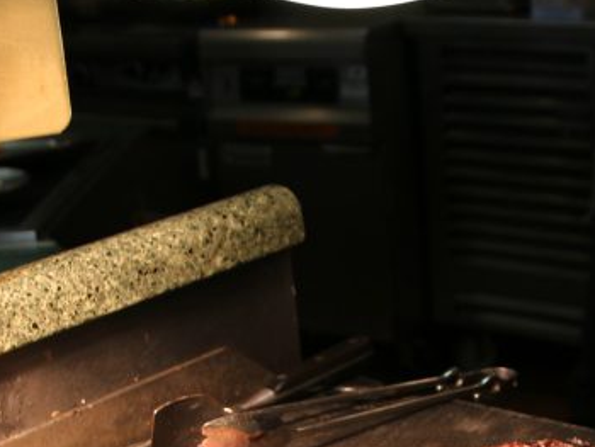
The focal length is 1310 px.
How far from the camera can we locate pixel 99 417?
2308mm

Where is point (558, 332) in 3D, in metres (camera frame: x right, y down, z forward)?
(1.05, 0.44, 5.28)

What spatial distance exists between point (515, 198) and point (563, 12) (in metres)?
0.76

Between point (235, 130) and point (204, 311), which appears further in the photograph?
point (235, 130)

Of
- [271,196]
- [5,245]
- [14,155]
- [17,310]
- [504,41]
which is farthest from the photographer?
[504,41]

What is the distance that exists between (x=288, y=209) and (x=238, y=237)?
15cm

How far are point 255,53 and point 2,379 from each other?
143 inches

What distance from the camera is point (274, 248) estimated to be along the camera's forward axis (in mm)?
2603

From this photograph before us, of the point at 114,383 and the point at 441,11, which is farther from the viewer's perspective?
the point at 441,11

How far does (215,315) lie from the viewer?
2537 mm

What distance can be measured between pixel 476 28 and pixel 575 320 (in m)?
1.23

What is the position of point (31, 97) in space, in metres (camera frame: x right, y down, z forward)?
(-0.33, -0.16, 1.64)

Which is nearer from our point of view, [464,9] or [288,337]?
[288,337]

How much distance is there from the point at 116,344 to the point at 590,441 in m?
0.85

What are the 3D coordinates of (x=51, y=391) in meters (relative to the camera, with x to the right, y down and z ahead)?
(-0.42, 0.29, 2.25)

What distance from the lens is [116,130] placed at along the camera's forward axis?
4.40m

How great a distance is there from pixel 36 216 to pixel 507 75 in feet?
7.50

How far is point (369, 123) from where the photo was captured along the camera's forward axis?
5376 millimetres

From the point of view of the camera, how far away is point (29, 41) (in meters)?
1.63

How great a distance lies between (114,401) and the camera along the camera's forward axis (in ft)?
7.67

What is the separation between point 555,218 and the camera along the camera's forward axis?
5.21m

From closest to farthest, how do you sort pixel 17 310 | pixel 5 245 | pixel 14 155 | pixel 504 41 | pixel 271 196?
pixel 17 310, pixel 271 196, pixel 5 245, pixel 14 155, pixel 504 41

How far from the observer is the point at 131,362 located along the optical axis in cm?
238
